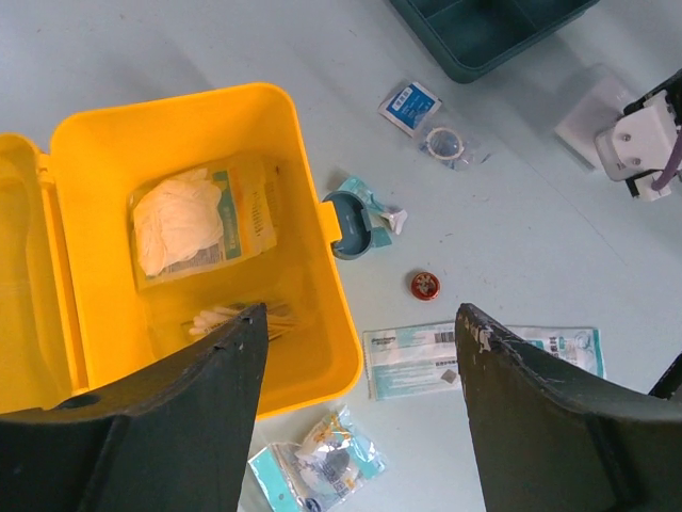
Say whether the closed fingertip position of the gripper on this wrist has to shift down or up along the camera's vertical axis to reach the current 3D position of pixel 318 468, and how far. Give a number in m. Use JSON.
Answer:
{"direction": "down", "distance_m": 0.157}

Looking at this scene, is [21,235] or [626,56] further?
[626,56]

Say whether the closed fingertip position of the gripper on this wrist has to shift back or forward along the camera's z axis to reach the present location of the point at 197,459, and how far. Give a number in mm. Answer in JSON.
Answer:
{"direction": "back", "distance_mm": 60}

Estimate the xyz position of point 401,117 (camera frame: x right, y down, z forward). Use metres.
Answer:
(0.061, -0.138, 0.457)

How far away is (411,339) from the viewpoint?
1.352 feet

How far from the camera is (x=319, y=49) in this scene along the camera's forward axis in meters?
0.470

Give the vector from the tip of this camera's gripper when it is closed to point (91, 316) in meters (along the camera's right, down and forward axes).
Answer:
(-0.159, 0.018, 0.138)

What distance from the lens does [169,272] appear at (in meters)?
0.375

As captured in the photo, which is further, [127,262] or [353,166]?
[353,166]

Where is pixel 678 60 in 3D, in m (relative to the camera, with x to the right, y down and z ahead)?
(0.396, -0.230, 0.514)

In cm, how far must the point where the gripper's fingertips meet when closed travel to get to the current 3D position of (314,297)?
24.1

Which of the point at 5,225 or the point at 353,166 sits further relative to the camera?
the point at 353,166

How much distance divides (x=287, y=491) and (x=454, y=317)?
0.206 metres

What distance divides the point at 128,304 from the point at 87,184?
0.095 meters

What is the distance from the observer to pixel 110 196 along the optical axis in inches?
15.08

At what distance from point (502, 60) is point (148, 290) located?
1.334ft

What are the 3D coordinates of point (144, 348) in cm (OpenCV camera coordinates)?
(-15.7, 7.4, 37.4)

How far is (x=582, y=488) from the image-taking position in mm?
62

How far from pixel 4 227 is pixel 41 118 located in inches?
6.27

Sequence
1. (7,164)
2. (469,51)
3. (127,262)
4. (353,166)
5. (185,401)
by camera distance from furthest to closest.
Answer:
(469,51) > (353,166) > (127,262) > (7,164) > (185,401)

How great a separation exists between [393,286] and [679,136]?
0.254m

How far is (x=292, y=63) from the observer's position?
46.4cm

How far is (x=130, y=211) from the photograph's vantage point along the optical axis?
40.5 cm

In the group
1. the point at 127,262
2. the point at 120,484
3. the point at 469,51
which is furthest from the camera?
the point at 469,51

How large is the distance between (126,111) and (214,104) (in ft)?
0.186

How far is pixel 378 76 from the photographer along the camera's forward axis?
18.52 inches

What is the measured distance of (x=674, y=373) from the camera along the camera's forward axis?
16.90 inches
